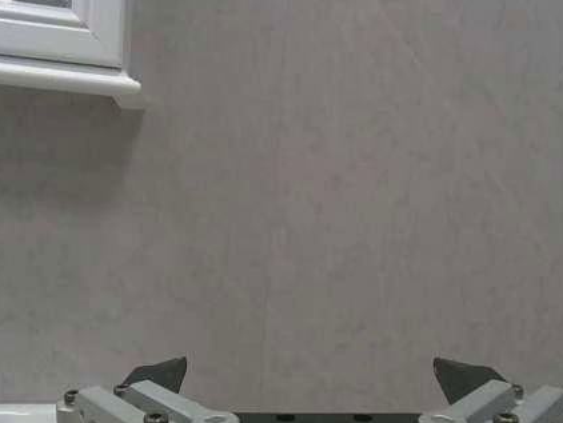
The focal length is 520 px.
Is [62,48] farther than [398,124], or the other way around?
[398,124]

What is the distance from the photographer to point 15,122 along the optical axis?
57.4 cm

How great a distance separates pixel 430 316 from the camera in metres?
0.675

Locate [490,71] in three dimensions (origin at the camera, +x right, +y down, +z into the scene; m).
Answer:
(0.259, -0.173, 0.654)

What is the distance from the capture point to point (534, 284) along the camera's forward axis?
69.4 centimetres

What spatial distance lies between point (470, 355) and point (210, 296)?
0.360 meters

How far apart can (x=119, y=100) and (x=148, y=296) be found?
0.227m

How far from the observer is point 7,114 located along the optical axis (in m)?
0.572

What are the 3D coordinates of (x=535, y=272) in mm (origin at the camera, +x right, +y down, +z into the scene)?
(342, 83, 693)

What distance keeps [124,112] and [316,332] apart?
0.349 meters

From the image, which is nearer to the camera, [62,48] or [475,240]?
[62,48]

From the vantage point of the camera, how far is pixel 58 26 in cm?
46.7

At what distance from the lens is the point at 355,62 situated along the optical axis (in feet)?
2.054

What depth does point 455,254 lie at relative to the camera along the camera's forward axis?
671 mm

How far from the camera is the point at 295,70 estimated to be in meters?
0.615

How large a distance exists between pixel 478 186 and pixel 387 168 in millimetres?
124

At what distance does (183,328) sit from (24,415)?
8.23 inches

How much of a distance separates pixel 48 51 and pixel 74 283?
0.263 m

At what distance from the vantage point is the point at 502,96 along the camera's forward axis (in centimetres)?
66.0

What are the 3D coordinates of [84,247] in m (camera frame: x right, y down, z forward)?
(-0.226, 0.042, 0.599)
